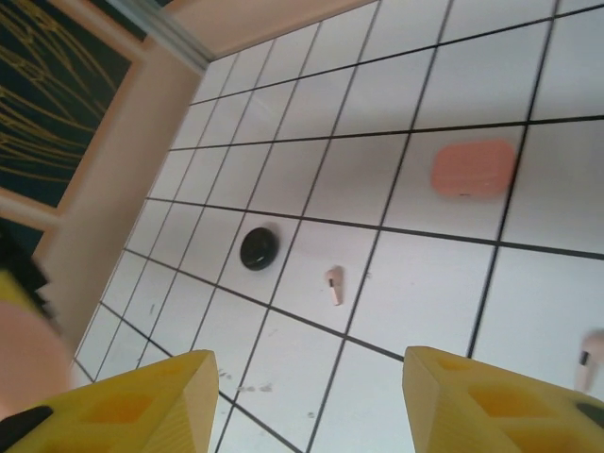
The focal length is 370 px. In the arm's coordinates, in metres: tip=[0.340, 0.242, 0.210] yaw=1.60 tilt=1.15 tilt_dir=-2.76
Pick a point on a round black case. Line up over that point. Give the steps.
Round black case: pixel (259, 247)
Where the gripper would land: (508, 421)
Error right in the picture ≈ -0.196 m
Error up in the picture ≈ 0.182 m
Picture right, in the arm's axes = (cos(yaw), sin(yaw)) = (cos(1.60), sin(1.60)) = (-0.029, 1.000)
Picture up, in the arm's axes = (-sin(yaw), cos(yaw)) = (-1.000, -0.029)
Move = error right × picture right + error up × picture up = -0.196 × (-0.029, 1.000) + 0.182 × (-1.000, -0.029) = (-0.176, -0.201) m
New position = tip + move = (0.340, 0.242) + (-0.176, -0.201) = (0.164, 0.041) m
Distance to move = √((-0.176)² + (-0.201)²) = 0.267 m
Lined up to begin with (within 0.02 m)? 0.267 ≥ 0.02, so no
